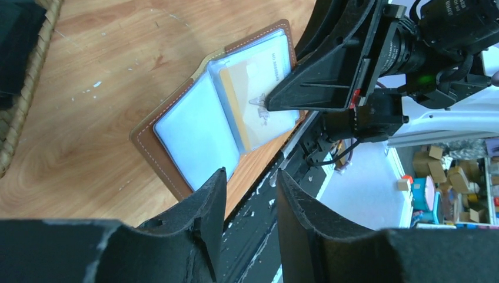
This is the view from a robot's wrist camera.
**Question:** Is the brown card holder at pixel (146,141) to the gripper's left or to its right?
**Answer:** left

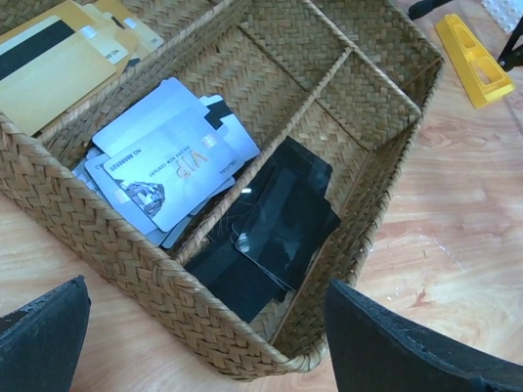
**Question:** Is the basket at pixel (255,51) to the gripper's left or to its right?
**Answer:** right

